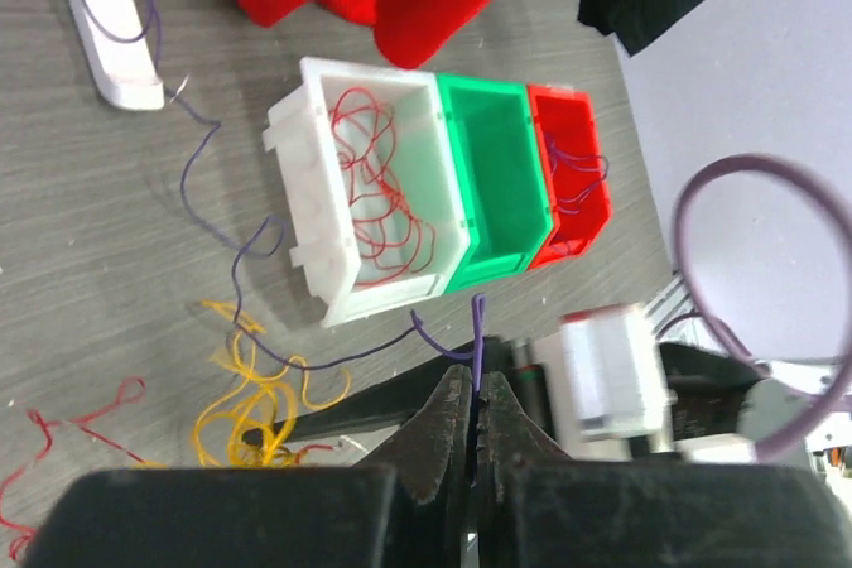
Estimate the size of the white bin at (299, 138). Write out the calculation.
Physical size ~ 18.5 cm
Edge pixels: (338, 62), (395, 306)
Size in the image = sqrt((395 - 338)**2 + (306 - 62)**2) = 251 px
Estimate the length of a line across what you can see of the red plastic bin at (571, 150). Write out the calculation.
Physical size ~ 18.0 cm
Edge pixels: (569, 89), (570, 256)
Size in the image = sqrt((570 - 569)**2 + (256 - 89)**2) = 167 px
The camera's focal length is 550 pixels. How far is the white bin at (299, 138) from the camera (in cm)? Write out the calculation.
Depth = focal length * physical size / size in the image = 550 * 18.5 / 251 = 40.5 cm
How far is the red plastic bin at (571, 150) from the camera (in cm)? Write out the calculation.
Depth = focal length * physical size / size in the image = 550 * 18.0 / 167 = 59.3 cm
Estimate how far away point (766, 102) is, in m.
0.764
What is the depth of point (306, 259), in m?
0.410
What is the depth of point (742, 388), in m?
0.227
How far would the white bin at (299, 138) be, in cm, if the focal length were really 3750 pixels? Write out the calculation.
Depth = focal length * physical size / size in the image = 3750 * 18.5 / 251 = 276.4 cm
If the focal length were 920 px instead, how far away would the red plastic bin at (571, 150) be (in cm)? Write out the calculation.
Depth = focal length * physical size / size in the image = 920 * 18.0 / 167 = 99.2 cm
